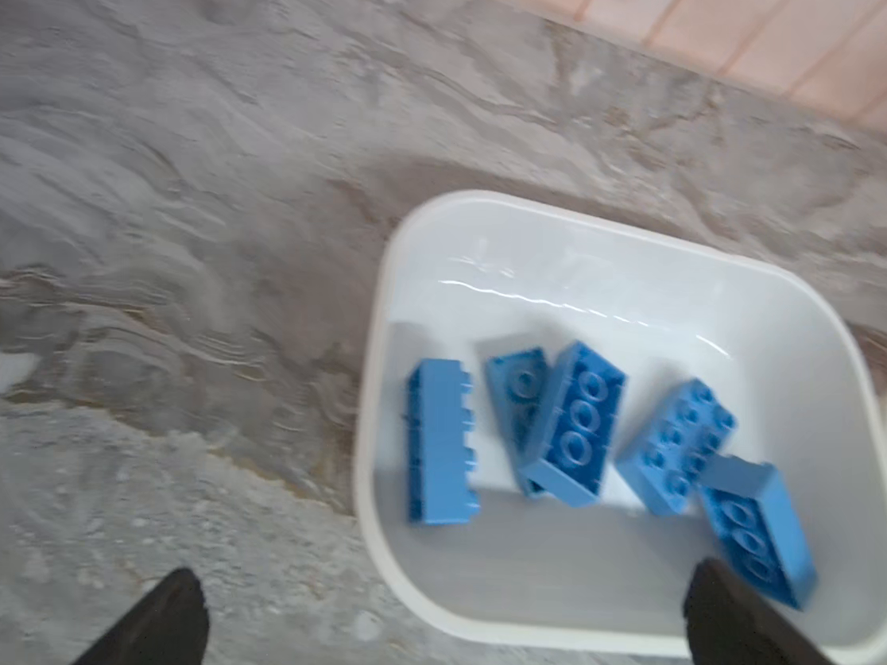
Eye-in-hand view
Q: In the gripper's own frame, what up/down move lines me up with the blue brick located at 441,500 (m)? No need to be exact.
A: 0.08 m down.
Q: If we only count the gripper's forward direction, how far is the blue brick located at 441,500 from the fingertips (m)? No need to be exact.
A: Roughly 0.09 m.
